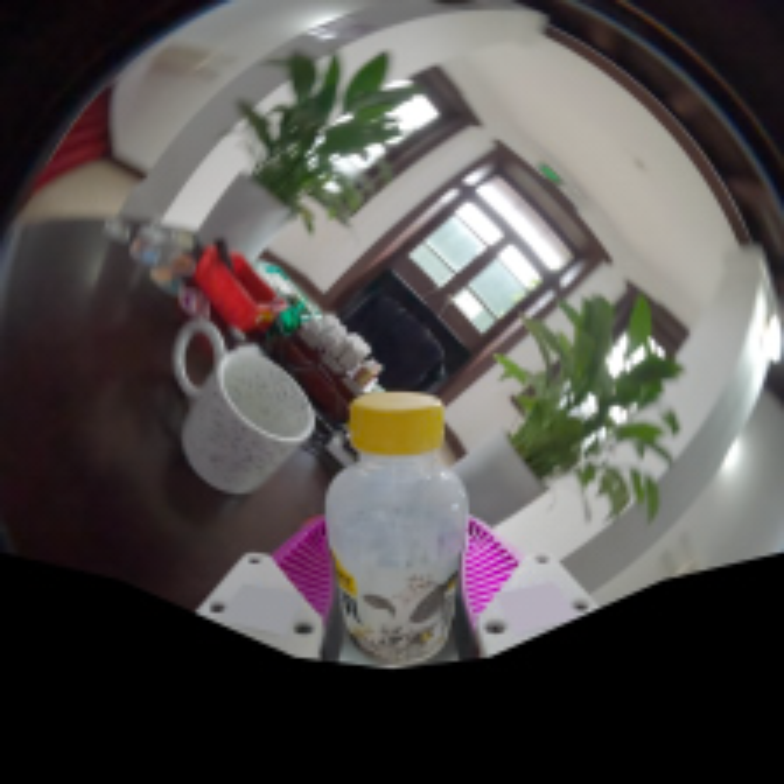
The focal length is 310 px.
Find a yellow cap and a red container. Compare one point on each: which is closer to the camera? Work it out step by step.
Yellow cap: at (379, 421), depth ≈ 9.7 cm
Red container: at (239, 295), depth ≈ 36.1 cm
Compare the depths: 9.7 < 36.1
Answer: yellow cap
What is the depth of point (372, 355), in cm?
94.8
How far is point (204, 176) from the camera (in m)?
0.818
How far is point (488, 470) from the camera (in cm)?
49.4
